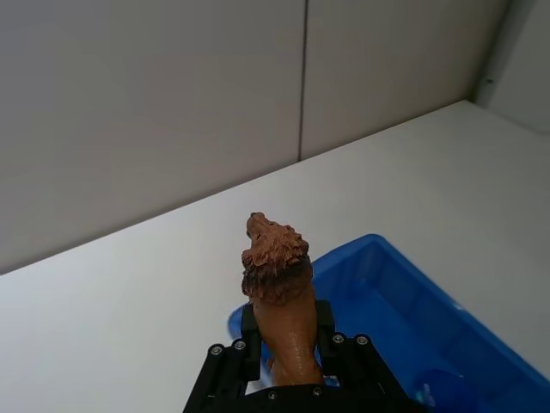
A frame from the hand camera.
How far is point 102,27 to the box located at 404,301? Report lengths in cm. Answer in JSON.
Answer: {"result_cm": 39.7}
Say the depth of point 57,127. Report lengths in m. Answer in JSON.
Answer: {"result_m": 0.351}
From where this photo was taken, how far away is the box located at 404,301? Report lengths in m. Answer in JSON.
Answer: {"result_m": 0.340}
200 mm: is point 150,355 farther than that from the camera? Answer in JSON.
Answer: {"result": true}
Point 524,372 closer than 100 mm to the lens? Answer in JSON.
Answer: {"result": false}
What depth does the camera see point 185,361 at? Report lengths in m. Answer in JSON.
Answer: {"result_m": 0.325}
